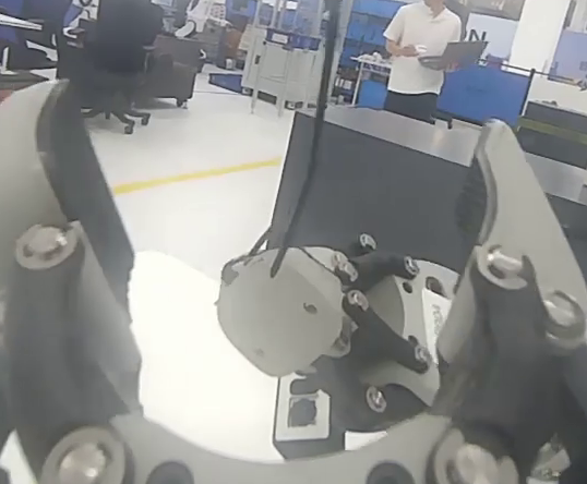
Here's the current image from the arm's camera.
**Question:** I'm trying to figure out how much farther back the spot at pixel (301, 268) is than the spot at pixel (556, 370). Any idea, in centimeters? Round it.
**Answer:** Around 16 cm.

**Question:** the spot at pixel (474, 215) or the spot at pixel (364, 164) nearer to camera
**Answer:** The spot at pixel (474, 215).

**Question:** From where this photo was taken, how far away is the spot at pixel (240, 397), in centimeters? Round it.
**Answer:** Around 58 cm.

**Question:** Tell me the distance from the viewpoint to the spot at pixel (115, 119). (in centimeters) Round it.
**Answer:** Around 415 cm.

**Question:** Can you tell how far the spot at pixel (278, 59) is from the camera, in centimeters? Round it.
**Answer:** Around 569 cm.

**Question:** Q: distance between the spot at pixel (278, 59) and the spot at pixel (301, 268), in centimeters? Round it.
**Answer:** Around 581 cm.

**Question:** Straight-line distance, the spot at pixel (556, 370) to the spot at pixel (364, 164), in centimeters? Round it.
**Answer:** Around 93 cm.

